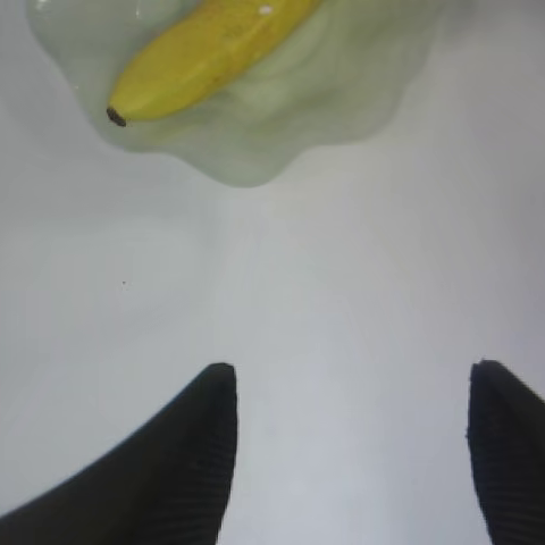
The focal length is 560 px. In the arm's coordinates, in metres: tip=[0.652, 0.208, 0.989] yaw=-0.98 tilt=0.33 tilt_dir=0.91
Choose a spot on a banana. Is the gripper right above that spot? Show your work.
Banana: at (211, 45)
Spot straight below the gripper: (385, 288)
Offset right in the picture ≈ -0.090 m
Offset up in the picture ≈ 0.129 m
Picture right, in the arm's axes = (cos(yaw), sin(yaw)) = (cos(-0.98), sin(-0.98)) = (0.557, -0.830)
Picture up, in the arm's axes = (-sin(yaw), cos(yaw)) = (0.830, 0.557)
Move = offset right · picture right + offset up · picture up = -0.090 · (0.557, -0.830) + 0.129 · (0.830, 0.557) = (0.057, 0.147) m
Target = tip + move = (0.652, 0.208) + (0.057, 0.147) = (0.709, 0.355) m
Length of the move = √(0.057² + 0.147²) = 0.158 m
Lined up (within 0.02 m)? 0.158 ≥ 0.02, so no
